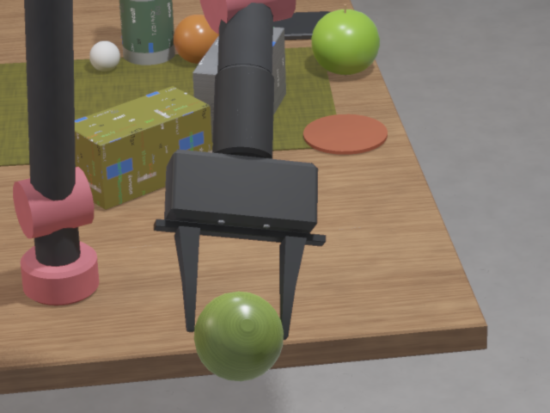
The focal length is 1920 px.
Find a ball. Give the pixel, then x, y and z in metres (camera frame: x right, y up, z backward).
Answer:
[104, 56], at (-0.195, 0.172, -2.198)

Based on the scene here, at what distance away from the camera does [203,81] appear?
6.619 feet

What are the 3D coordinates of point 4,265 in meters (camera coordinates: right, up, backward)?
(-0.258, -0.056, -1.834)

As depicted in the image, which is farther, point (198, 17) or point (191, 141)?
point (198, 17)

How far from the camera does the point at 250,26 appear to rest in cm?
145.4

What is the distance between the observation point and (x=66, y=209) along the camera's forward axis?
5.673ft

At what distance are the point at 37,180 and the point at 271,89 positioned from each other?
1.132 ft

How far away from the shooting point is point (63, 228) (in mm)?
1742

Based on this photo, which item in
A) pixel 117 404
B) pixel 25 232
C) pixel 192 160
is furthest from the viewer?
pixel 117 404

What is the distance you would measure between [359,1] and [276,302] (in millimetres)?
2751

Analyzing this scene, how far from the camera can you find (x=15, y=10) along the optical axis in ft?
7.86

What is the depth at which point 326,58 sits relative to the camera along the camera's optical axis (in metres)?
2.16

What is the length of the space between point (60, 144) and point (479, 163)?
2.10 meters

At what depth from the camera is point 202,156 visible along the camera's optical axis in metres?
1.41

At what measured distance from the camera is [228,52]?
4.760ft

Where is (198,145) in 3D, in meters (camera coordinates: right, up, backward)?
(-0.078, 0.062, -1.971)

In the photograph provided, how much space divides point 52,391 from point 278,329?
1728 mm
